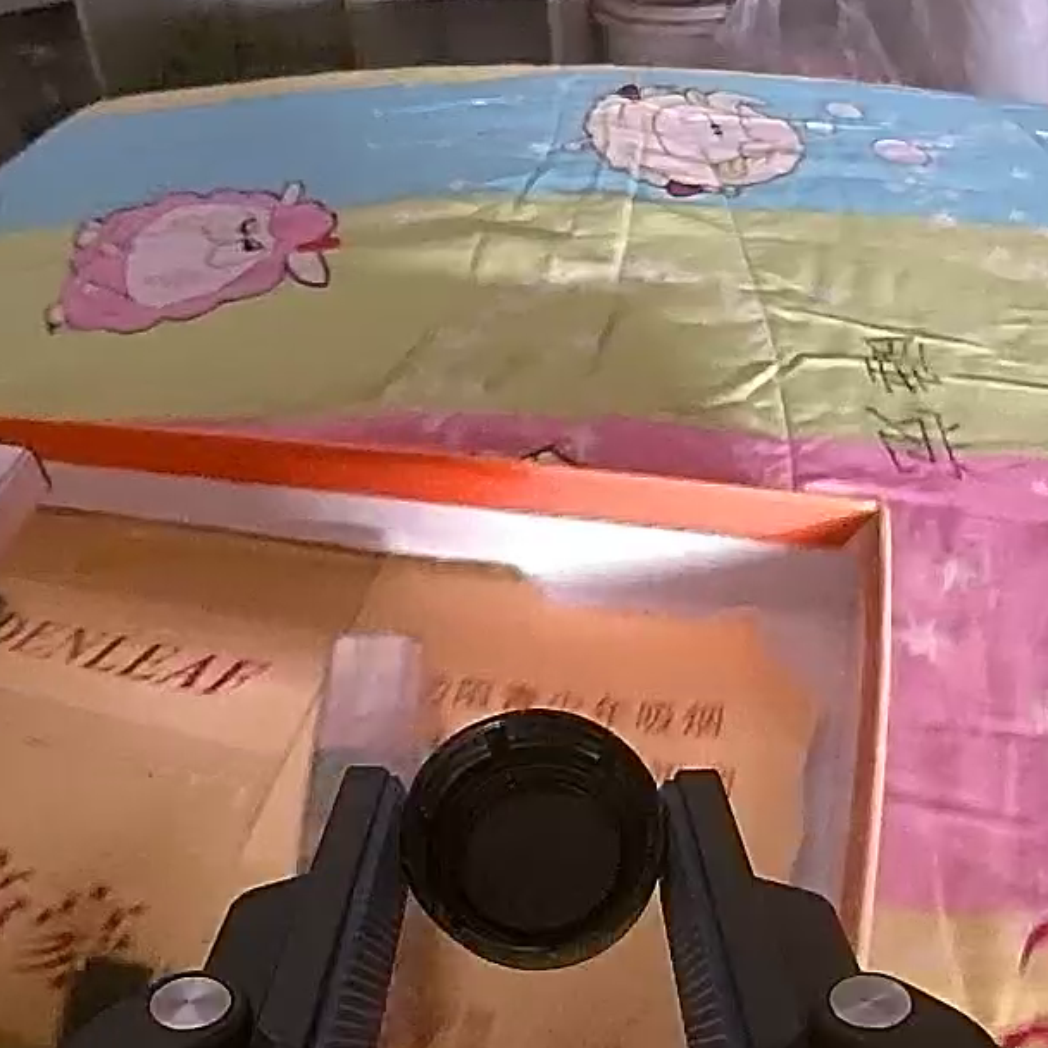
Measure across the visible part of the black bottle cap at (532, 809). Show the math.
Real span ≈ 3.0 cm
Edges: (532, 711), (532, 967)
Span in pixels = 967 − 711 = 256 px
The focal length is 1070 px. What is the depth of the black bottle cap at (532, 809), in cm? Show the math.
Depth = focal length × real span ÷ span in pixels = 1070 × 3.0 ÷ 256 = 12.5 cm
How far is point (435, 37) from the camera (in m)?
1.556
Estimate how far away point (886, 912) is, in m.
0.179
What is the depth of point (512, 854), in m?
0.119
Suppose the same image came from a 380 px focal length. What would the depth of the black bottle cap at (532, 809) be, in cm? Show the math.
Depth = focal length × real span ÷ span in pixels = 380 × 3.0 ÷ 256 = 4.5 cm
